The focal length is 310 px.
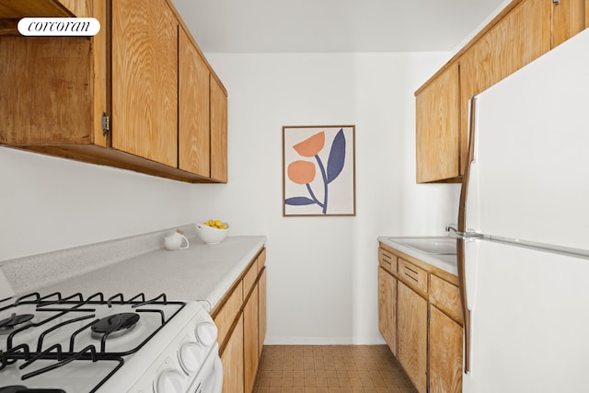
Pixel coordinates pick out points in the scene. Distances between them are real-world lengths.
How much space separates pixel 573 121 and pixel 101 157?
1663 mm

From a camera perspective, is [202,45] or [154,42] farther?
[202,45]

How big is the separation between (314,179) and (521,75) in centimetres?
191

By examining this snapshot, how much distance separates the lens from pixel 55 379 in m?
0.54

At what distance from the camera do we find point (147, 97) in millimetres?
1283

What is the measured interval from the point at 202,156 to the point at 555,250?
1.86 m

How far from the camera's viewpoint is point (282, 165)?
2.82 metres

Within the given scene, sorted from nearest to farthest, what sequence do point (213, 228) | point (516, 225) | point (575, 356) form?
point (575, 356)
point (516, 225)
point (213, 228)

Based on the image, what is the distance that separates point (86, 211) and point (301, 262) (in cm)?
182

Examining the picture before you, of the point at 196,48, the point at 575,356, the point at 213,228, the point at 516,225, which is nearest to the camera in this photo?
the point at 575,356

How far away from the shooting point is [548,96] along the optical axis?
894mm

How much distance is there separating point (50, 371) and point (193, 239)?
2.01 m

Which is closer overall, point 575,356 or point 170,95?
point 575,356

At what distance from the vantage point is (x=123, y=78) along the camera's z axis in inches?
42.8

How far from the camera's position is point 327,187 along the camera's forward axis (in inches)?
111

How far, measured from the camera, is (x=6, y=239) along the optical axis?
104 centimetres

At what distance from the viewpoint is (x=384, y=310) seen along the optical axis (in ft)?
8.54

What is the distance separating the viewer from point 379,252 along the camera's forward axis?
9.04ft

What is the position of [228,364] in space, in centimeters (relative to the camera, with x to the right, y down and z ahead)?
(-28, 71, 130)

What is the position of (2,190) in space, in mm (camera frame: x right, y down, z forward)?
(-972, -18, 1026)

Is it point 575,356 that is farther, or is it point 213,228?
point 213,228

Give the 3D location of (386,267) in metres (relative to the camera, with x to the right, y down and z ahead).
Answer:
(0.77, 0.59, 2.56)

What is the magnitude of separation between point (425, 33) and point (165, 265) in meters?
2.59
